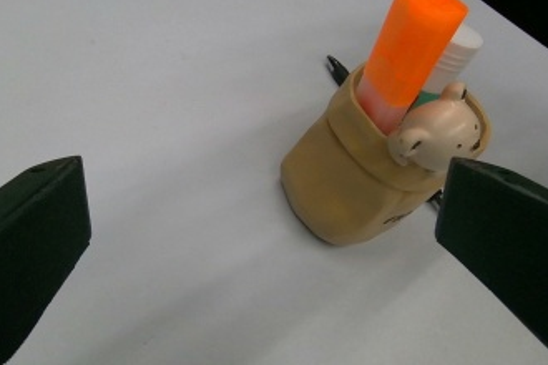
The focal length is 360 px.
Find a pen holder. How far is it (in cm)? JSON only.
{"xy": [354, 193], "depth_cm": 16.8}
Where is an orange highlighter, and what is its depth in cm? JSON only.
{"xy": [425, 15], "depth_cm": 11.3}
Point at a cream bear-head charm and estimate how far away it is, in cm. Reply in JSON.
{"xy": [435, 136], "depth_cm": 12.7}
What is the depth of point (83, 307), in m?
0.158
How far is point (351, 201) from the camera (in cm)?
17.1
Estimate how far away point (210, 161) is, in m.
0.217
